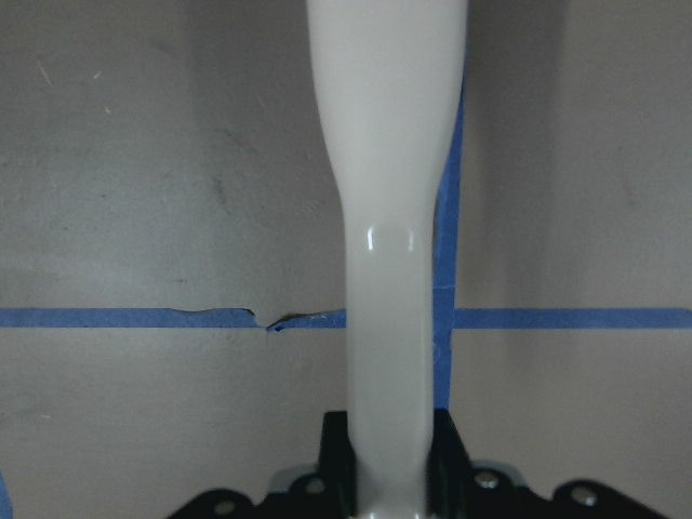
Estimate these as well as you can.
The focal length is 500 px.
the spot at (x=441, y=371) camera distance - 0.231 meters
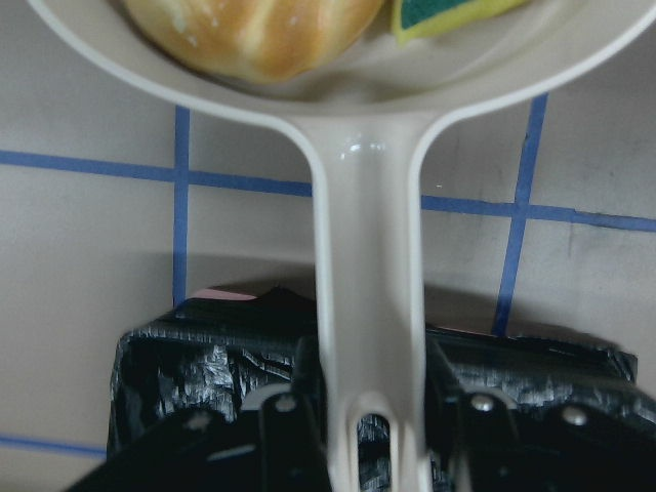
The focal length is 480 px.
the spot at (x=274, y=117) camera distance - 0.135 meters
